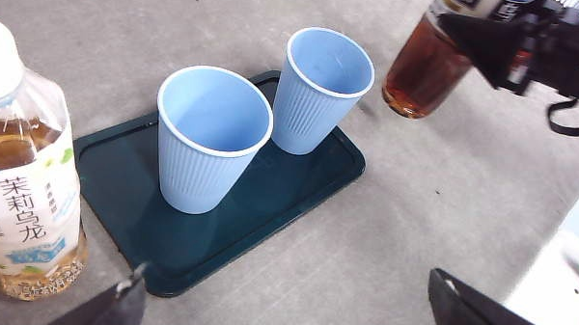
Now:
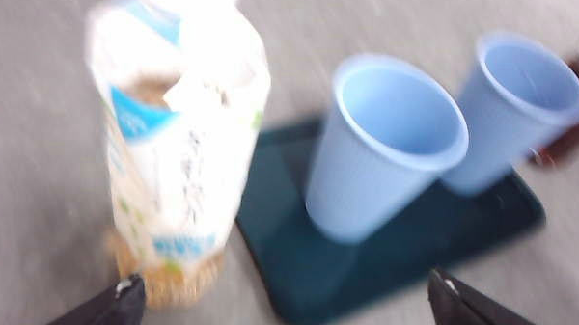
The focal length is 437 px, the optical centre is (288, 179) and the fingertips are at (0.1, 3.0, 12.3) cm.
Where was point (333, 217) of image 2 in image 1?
[184, 199]
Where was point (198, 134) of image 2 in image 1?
[13, 179]
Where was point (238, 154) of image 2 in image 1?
[58, 183]
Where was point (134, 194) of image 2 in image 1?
out of view
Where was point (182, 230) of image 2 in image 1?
[28, 243]
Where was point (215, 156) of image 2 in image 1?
[36, 190]
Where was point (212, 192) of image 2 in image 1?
[44, 212]
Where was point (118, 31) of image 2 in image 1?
out of view
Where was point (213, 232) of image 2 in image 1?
[60, 237]
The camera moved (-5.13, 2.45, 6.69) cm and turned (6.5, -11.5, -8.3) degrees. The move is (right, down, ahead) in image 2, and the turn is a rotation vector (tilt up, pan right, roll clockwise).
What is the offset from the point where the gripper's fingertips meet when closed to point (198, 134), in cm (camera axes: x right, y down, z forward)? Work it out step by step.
Match in image 1: (13, 179)
Lens distortion: small
With the camera's turn undone = (13, 179) rotated by (-6.5, 11.5, 8.3) degrees = (122, 196)
Parallax in x = 122 - 198 = -76 px
Pixels from centre = 122 - 288 = -166 px
Depth = (focal length * move right - pixels from centre * move ahead) / parallax = (437 * (-5.13) - (-166) * 6.69) / (-76) = (-2241.81 - (-1110.54)) / (-76) = -1131.27 / (-76) = 14.9 cm
Right of the camera = (x - centre x) * depth / focal length = (198 - 288) * 14.9 / 437 = -3.1 cm
Down from the camera = (y - centre y) * depth / focal length = (134 - 179) * 14.9 / 437 = -1.5 cm
Offset = (right, down, depth) - fingertips = (-3.1, -1.5, 14.9) - (0.1, 3.0, 12.3) = (-3.2, -4.5, 2.6) cm
Between the fingers? no
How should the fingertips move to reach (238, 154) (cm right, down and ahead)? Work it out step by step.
Match in image 1: (58, 183)
Lens distortion: small
With the camera's turn undone = (58, 183) rotated by (-6.5, 11.5, 8.3) degrees = (158, 206)
Parallax in x = 158 - 238 = -80 px
Pixels from centre = 158 - 288 = -130 px
Depth = (focal length * move right - pixels from centre * move ahead) / parallax = (437 * (-5.13) - (-130) * 6.69) / (-80) = (-2241.81 - (-869.7)) / (-80) = -1372.11 / (-80) = 17.2 cm
Right of the camera = (x - centre x) * depth / focal length = (238 - 288) * 17.2 / 437 = -2.0 cm
Down from the camera = (y - centre y) * depth / focal length = (154 - 179) * 17.2 / 437 = -1.0 cm
Offset = (right, down, depth) - fingertips = (-2.0, -1.0, 17.2) - (0.1, 3.0, 12.3) = (-2.1, -4.0, 4.9) cm
Between the fingers? no
